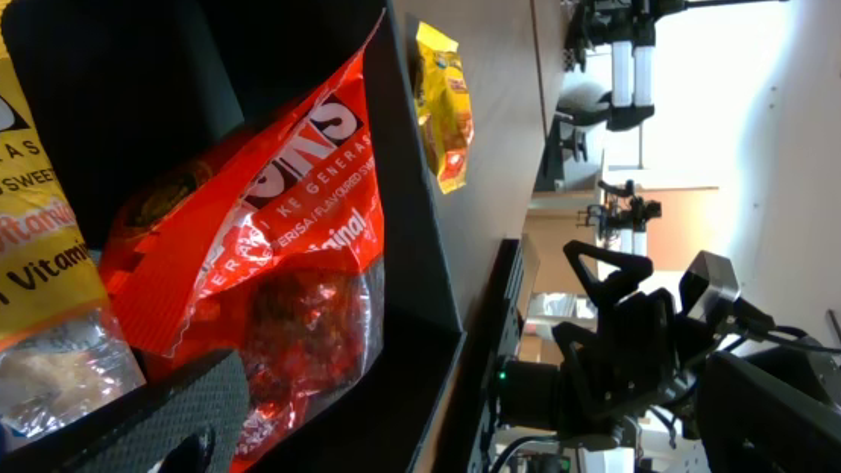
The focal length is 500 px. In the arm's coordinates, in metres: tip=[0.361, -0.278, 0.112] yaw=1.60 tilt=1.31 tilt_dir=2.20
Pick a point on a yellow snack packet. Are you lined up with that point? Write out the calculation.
Yellow snack packet: at (444, 111)
Spot straight below the gripper: (38, 338)
Offset right in the image ≈ 0.239 m
Offset up in the image ≈ 0.131 m
Image right, in the arm's axes = (cos(yaw), sin(yaw)) = (cos(1.60), sin(1.60)) = (-0.029, 1.000)
Image up, in the arm's axes = (-sin(yaw), cos(yaw)) = (-1.000, -0.029)
Move = offset right × image right + offset up × image up = 0.239 × (-0.029, 1.000) + 0.131 × (-1.000, -0.029) = (-0.138, 0.235) m
Target = tip + move = (0.361, -0.278) + (-0.138, 0.235) = (0.223, -0.043) m
Length of the move = √((-0.138)² + 0.235²) = 0.273 m
Lined up (within 0.02 m)? 0.273 ≥ 0.02, so no
